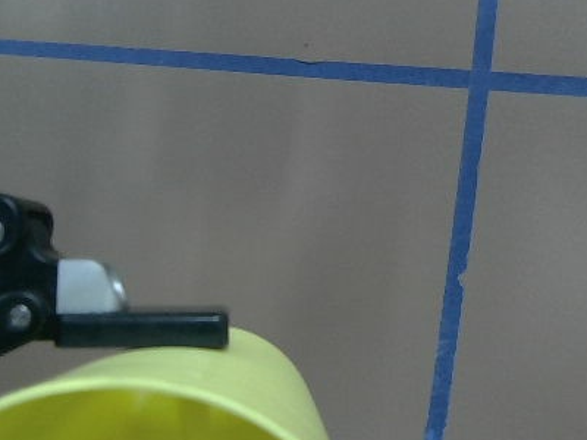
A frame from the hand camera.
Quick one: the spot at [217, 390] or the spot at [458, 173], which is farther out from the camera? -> spot at [458, 173]
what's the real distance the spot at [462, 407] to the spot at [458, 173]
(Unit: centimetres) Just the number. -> 11.8
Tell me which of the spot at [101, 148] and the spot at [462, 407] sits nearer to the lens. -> spot at [462, 407]
